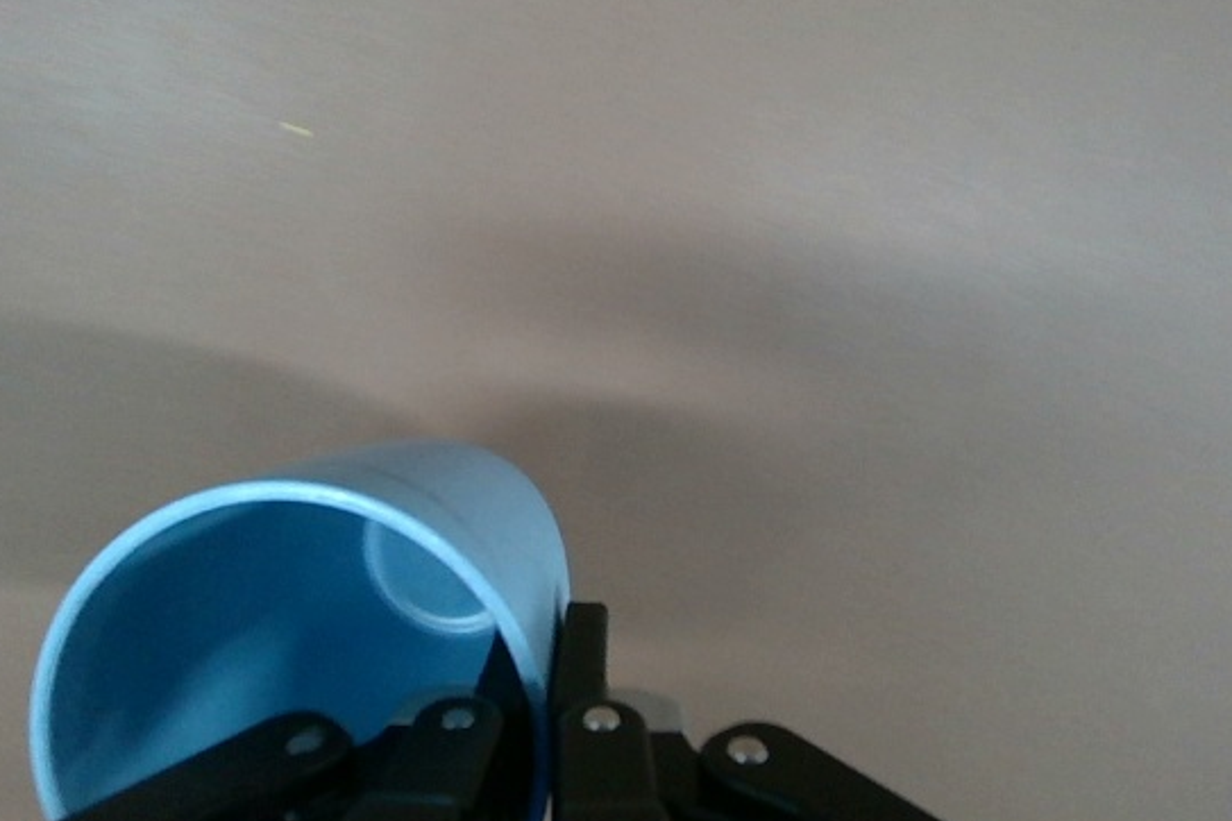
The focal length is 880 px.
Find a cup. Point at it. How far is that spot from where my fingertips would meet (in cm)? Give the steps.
Where the fingertips would meet: at (553, 689), depth ≈ 16.4 cm
Cup: at (346, 586), depth ≈ 21.7 cm
Ahead = object depth - fingertip depth = 21.7 - 16.4 = 5.3 cm
Right of the fingertips ≈ -5.5 cm
Down from the fingertips ≈ -0.5 cm
Straight-line distance = √(ahead² + right² + down²) = √(5.3² + (-5.5)² + (-0.5)²) = 7.7 cm
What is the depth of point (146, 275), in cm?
23.9
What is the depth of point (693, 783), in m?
0.112
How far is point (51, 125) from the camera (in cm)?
22.8
